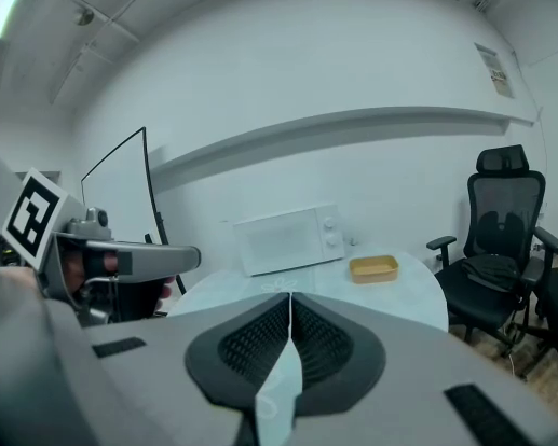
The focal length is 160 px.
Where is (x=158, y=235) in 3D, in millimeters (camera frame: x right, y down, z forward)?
(-742, 81, 892)

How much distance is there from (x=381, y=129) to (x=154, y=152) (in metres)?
1.559

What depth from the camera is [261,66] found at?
752mm

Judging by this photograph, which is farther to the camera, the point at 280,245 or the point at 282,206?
the point at 282,206

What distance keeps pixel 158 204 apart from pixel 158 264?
4.724ft

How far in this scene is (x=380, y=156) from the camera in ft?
2.859

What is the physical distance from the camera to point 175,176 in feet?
3.747

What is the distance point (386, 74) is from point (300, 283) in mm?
1247

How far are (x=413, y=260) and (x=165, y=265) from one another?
71.6 cm

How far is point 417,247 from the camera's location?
92.3cm

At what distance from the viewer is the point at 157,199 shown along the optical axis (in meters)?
1.214

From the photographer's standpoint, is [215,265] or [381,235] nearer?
[381,235]

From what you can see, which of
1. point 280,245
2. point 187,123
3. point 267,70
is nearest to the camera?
point 280,245

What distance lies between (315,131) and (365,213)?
24.20 inches

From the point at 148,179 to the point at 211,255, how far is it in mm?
683

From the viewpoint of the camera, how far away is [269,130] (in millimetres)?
883

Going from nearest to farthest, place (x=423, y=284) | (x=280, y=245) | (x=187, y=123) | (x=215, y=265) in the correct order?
(x=423, y=284) < (x=280, y=245) < (x=187, y=123) < (x=215, y=265)

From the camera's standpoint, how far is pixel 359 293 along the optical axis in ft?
1.431

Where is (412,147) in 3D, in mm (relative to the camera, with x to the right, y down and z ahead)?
(884, -507, 812)

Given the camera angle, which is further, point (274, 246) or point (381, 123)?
point (381, 123)

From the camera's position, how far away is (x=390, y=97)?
65.9 centimetres

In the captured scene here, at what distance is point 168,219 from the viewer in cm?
122.1

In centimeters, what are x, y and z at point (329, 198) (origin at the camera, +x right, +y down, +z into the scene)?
(31.7, -15.2, 97.9)
